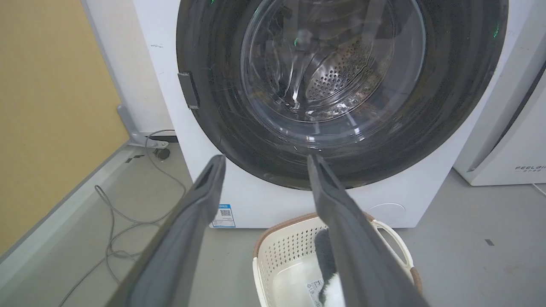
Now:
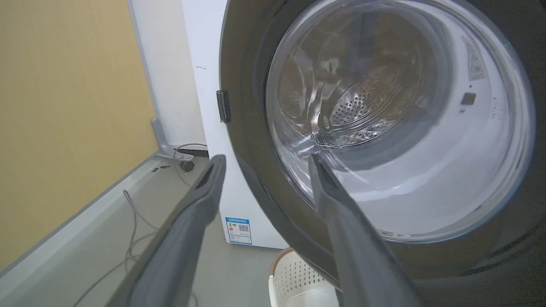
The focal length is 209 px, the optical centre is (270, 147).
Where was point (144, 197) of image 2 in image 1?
[119, 190]
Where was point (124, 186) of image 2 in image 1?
[96, 180]
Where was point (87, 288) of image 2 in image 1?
[70, 289]
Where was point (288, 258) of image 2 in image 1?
[271, 237]
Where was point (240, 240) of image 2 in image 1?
[223, 224]
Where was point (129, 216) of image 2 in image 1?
[105, 212]
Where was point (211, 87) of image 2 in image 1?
[171, 69]
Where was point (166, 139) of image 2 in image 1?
[136, 126]
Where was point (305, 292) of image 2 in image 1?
[290, 267]
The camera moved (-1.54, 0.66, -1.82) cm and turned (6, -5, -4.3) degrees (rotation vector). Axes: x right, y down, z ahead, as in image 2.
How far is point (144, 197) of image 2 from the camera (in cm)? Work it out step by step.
In image 1: (119, 190)
Lens distortion: small
Without the rotation = (119, 190) rotated by (-6, 5, 4.3) degrees = (139, 200)
Parallax in x = 139 - 144 = -5 px, too small to triangulate
Estimated depth ≈ 90.5 cm
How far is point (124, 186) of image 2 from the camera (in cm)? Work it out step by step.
In image 1: (96, 180)
Lens distortion: small
Without the rotation = (96, 180) rotated by (-6, 5, 4.3) degrees = (119, 188)
Parallax in x = 119 - 124 = -5 px, too small to triangulate
Estimated depth ≈ 92.7 cm
